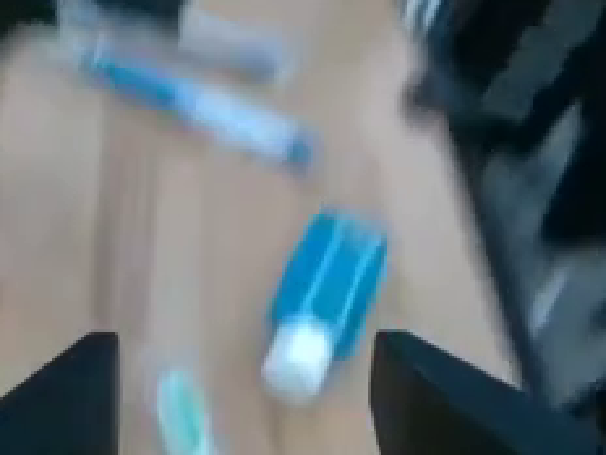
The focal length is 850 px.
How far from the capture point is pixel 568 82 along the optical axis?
29.40 inches

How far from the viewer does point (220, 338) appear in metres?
0.33

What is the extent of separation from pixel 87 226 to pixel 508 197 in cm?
22.9

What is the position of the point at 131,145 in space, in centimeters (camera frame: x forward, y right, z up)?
(38.2, -7.9, 3.8)

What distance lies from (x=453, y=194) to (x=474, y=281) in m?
0.06

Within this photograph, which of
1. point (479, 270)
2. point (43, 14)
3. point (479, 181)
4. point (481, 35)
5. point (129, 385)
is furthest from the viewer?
point (481, 35)

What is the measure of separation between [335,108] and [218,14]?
8.8 cm

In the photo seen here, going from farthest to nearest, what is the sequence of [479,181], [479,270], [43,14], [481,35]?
[481,35], [479,181], [479,270], [43,14]

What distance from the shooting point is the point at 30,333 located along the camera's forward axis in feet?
0.98

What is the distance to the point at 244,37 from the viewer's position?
1.540ft

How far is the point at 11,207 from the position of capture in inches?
13.05

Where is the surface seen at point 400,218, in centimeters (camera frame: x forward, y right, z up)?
(42.0, 4.5, 0.4)

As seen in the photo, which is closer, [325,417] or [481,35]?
[325,417]

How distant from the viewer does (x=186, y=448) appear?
0.29 meters

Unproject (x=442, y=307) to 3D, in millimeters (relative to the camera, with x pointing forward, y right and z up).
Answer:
(390, 60, -35)

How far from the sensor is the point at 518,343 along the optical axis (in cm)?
39.3

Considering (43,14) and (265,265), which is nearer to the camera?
(43,14)

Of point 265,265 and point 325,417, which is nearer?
point 325,417

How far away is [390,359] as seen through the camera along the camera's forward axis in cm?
10.3

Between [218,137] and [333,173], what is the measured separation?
0.195 ft

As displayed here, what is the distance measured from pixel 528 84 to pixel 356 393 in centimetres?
46.3

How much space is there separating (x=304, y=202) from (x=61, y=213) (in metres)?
0.12

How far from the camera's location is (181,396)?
29.7 centimetres
